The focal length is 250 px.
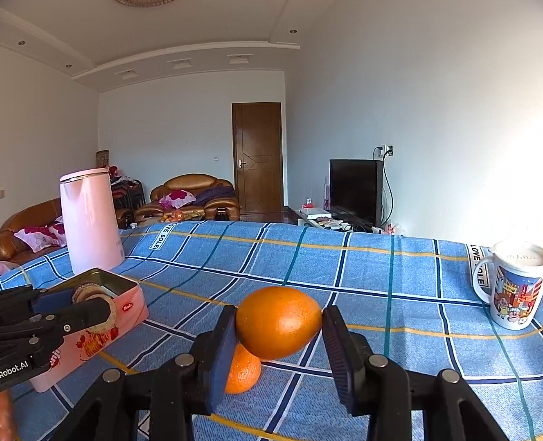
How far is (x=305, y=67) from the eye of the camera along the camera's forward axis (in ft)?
10.011

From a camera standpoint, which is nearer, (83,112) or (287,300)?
(287,300)

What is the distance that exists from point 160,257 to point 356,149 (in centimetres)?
196.8

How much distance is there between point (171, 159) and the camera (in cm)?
407.1

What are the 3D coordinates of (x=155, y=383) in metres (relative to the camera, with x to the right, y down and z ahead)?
(-0.036, 0.049, 0.059)

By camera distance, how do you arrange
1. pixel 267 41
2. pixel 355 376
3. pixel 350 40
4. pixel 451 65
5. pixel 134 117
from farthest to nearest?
pixel 134 117 > pixel 267 41 > pixel 350 40 > pixel 451 65 > pixel 355 376

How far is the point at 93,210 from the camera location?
419 mm

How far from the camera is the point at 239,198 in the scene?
14.920 feet

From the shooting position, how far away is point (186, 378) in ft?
0.217

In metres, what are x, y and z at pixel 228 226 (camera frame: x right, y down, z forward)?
(-0.086, 0.011, 0.501)

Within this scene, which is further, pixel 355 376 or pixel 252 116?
pixel 252 116

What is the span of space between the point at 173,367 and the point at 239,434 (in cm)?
12.6

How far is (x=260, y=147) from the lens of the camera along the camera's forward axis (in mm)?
4452

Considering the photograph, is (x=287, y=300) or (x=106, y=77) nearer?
(x=287, y=300)

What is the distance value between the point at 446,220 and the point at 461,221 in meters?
0.111

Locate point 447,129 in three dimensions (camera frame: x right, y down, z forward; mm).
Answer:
(903, -508, 1018)

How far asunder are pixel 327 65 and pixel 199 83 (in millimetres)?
2545

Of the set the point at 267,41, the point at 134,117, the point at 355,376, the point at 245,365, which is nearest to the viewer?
the point at 355,376

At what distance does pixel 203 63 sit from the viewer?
138.70 inches

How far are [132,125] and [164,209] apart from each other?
1.921 m

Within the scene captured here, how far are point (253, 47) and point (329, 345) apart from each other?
407.0 cm

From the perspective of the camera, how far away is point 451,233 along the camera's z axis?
1075 mm

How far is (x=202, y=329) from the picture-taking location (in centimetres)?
26.5
